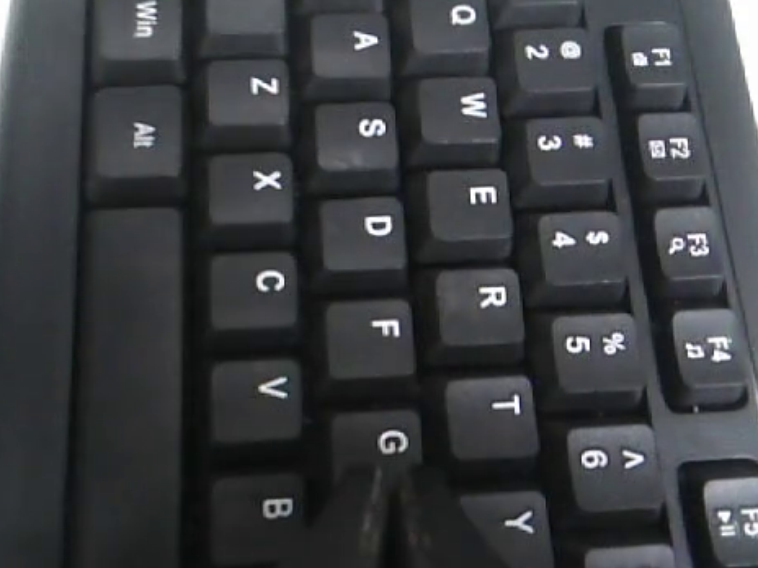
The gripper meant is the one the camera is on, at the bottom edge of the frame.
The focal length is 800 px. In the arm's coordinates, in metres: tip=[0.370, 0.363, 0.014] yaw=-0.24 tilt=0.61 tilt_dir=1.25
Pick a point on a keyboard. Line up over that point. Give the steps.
Keyboard: at (314, 230)
Going straight down, the gripper lands at: (388, 566)
Gap right in the picture ≈ -0.015 m
Gap up in the picture ≈ 0.056 m
Picture right, in the arm's axes = (cos(yaw), sin(yaw)) = (cos(-0.24), sin(-0.24)) = (0.971, -0.238)
Picture up, in the arm's axes = (-sin(yaw), cos(yaw)) = (0.238, 0.971)
Move = gap right × picture right + gap up × picture up = -0.015 × (0.971, -0.238) + 0.056 × (0.238, 0.971) = (-0.001, 0.058) m
Goal = tip + move = (0.370, 0.363) + (-0.001, 0.058) = (0.369, 0.421) m
Distance to move = √((-0.001)² + 0.058²) = 0.058 m
Lined up before moving (within 0.02 m)? 0.058 ≥ 0.02, so no
